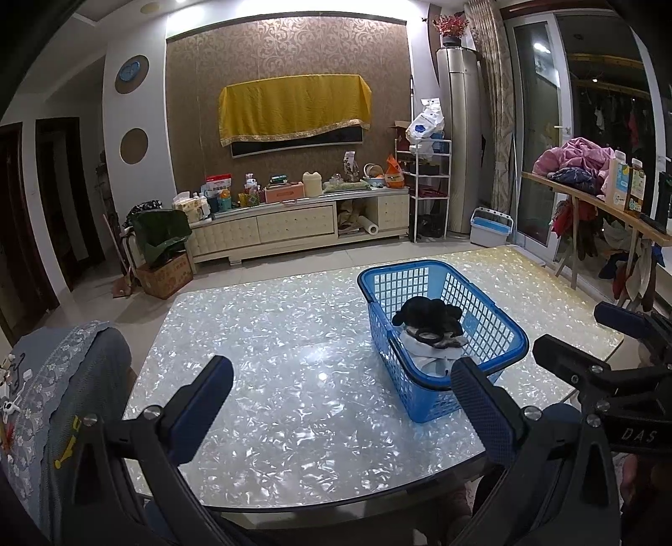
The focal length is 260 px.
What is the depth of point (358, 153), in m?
1.911
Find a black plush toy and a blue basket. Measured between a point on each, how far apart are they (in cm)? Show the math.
Black plush toy: pixel (423, 313), depth ≈ 38.3 cm
Blue basket: pixel (498, 340), depth ≈ 32.3 cm
Gap across the image ≈ 11.1 cm
Depth gap = 38.3 − 32.3 = 6.0 cm
Straight-line distance = √(gap across the image² + depth gap²) = √(11.1² + 6.0²) = 12.6 cm
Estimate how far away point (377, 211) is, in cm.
189.7
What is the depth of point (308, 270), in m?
1.660
